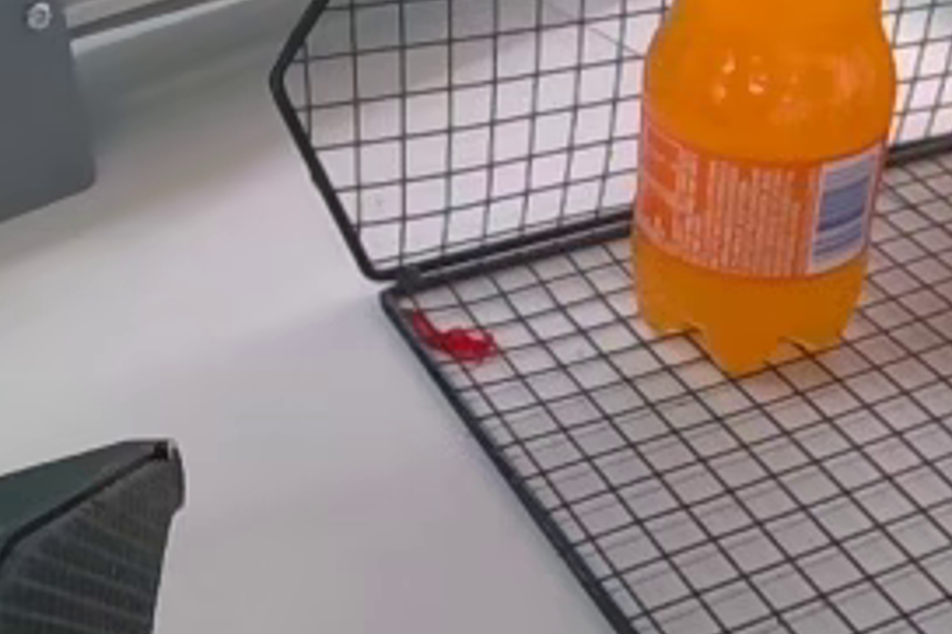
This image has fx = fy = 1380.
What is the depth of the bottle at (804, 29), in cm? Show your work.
Real size ≈ 4.9 cm
Edge pixels: (671, 13), (886, 40)
Apparent size = sqrt((886 - 671)^2 + (40 - 13)^2) = 217 px
Distance from the camera = focal length * real size / apparent size = 1380 * 4.9 / 217 = 31.2 cm
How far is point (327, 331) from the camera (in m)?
0.375
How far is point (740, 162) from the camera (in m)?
0.320
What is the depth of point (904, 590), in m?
0.301
